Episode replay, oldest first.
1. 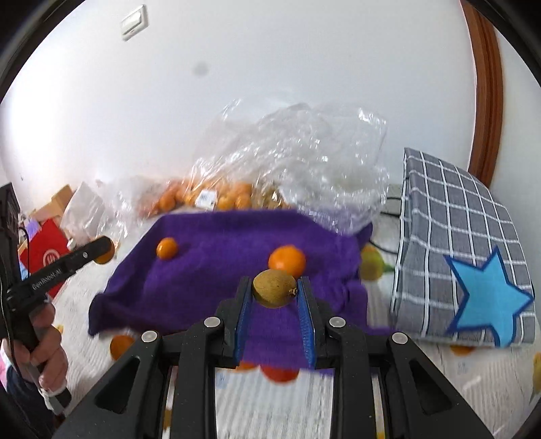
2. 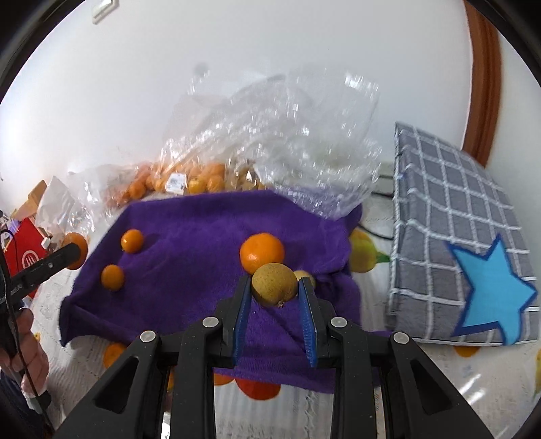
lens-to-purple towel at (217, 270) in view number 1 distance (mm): 272
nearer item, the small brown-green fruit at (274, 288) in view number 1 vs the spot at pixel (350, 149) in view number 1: small brown-green fruit at (274, 288) in view number 1
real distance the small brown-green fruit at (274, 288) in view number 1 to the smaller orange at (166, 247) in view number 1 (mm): 249
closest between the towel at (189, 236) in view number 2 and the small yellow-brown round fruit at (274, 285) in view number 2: small yellow-brown round fruit
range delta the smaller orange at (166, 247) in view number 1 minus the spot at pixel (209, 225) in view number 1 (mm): -46
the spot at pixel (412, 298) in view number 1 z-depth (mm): 171
